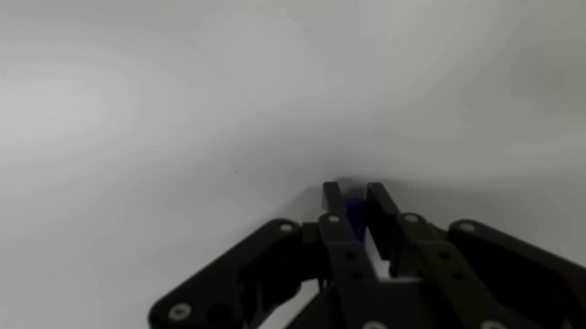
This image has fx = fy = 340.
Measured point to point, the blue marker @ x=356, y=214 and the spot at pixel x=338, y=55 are 8.0 centimeters apart.
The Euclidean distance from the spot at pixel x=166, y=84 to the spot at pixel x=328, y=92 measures 8.2 centimeters.
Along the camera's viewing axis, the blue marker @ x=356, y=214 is 16.9 centimeters out.
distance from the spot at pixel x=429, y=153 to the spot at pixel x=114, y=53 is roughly 16.8 centimeters
